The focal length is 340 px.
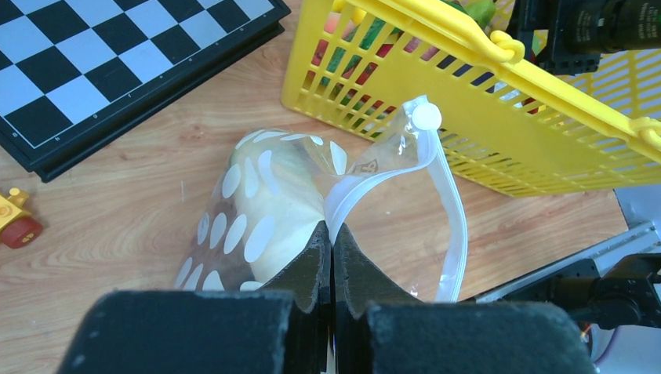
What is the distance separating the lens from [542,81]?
9.22 inches

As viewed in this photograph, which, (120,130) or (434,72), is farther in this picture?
(120,130)

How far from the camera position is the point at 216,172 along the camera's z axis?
37.5 cm

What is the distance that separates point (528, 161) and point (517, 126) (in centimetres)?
8.4

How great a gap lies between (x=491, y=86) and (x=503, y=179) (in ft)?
0.72

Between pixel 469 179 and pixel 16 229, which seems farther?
pixel 469 179

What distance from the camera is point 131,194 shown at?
34.1cm

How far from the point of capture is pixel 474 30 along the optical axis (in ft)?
0.68

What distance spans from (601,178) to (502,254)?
0.566ft

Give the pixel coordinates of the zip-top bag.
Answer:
(256, 194)

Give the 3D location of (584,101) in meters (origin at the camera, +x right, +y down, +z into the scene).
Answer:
(0.190, -0.064, 0.247)

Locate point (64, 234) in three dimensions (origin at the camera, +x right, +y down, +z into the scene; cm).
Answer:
(-24.6, 4.4, 31.4)

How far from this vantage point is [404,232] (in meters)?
0.44

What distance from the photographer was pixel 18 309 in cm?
29.2

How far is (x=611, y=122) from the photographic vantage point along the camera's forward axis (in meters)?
0.26

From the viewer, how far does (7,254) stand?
29.7 centimetres

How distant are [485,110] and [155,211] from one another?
333mm

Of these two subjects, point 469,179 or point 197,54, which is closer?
point 197,54
